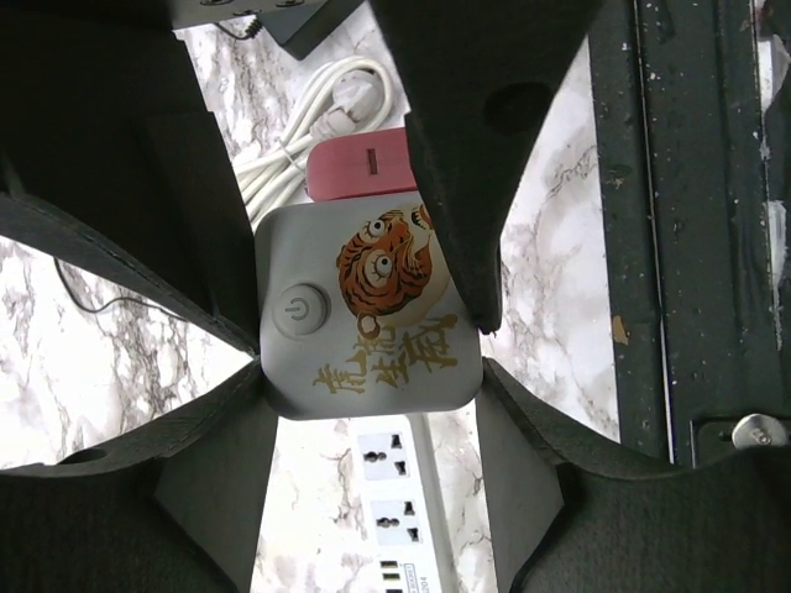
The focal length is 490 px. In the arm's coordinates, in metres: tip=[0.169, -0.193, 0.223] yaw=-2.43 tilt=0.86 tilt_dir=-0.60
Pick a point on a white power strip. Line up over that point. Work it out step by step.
White power strip: at (391, 445)
Where the gripper would land: (377, 363)
Error right in the image ~ -0.056 m (measured parallel to the ground, though from here the point appears right of the landing spot)
Error up in the image ~ -0.092 m
Image right, in the arm's axes = (cos(yaw), sin(yaw)) = (cos(-2.43), sin(-2.43)) = (-0.757, -0.653)
Image up, in the arm's axes = (-sin(yaw), cos(yaw)) = (0.653, -0.757)
Move = error right * image right + error up * image up = -0.056 * (-0.757, -0.653) + (-0.092) * (0.653, -0.757) = (-0.018, 0.106) m
Target = tip + move = (0.169, -0.193) + (-0.018, 0.106) = (0.151, -0.087) m
Distance to move = sqrt((-0.018)**2 + 0.106**2) = 0.108 m
Already lined up (within 0.02 m)? 0.108 >= 0.02, so no
